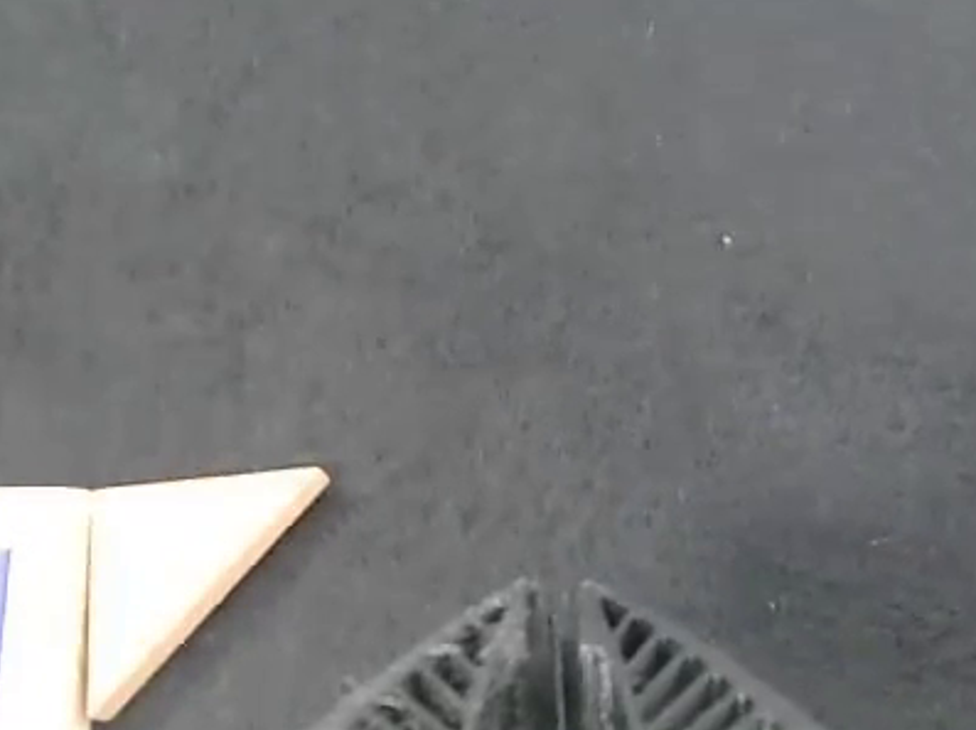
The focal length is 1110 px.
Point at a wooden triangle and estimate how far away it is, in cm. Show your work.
Position in the image: (178, 556)
Endpoints: (94, 489), (217, 603)
Size in the image = sqrt((217 - 94)^2 + (603 - 489)^2) = 168 px
True size: about 2.6 cm
Distance from the camera = focal length * true size / size in the image = 1110 * 2.6 / 168 = 17.2 cm
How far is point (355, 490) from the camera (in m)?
0.183
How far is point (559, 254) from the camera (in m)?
0.199
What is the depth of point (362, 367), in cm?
18.9
